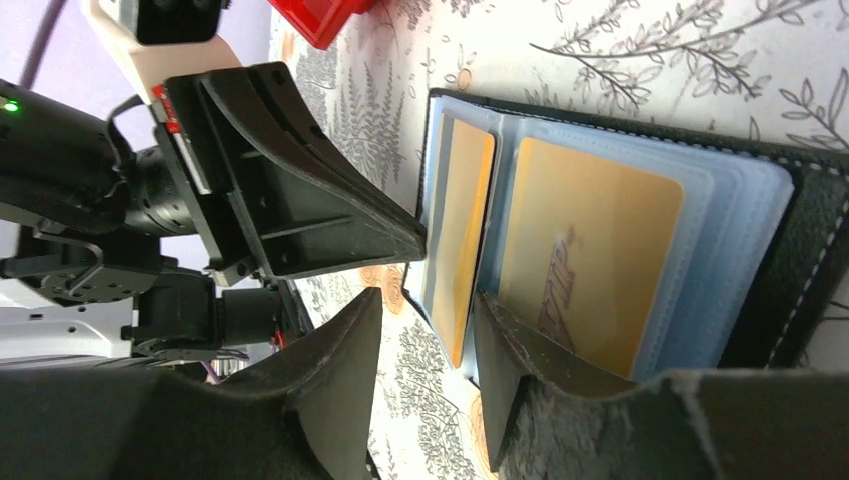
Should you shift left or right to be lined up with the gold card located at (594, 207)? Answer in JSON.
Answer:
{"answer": "right"}
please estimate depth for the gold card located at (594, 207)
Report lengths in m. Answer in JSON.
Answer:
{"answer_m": 0.103}
